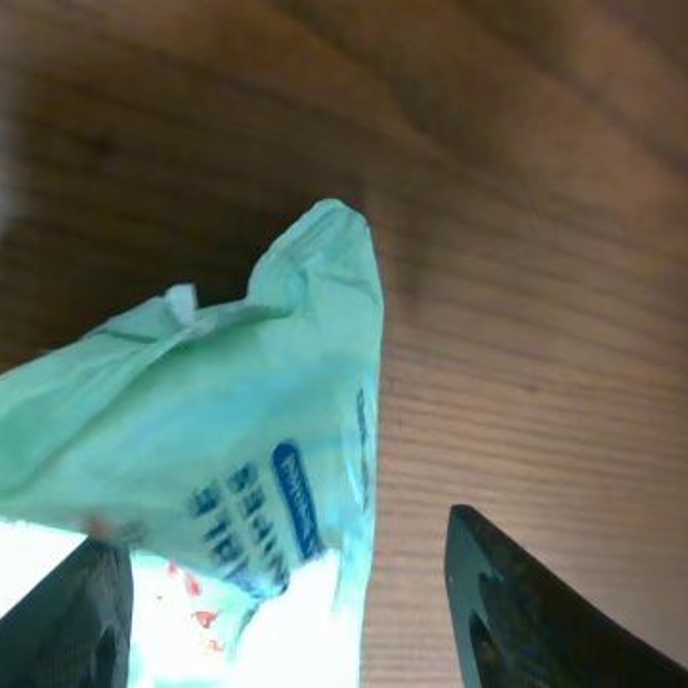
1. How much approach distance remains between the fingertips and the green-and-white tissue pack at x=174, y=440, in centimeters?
0.6
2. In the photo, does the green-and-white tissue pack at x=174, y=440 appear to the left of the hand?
yes
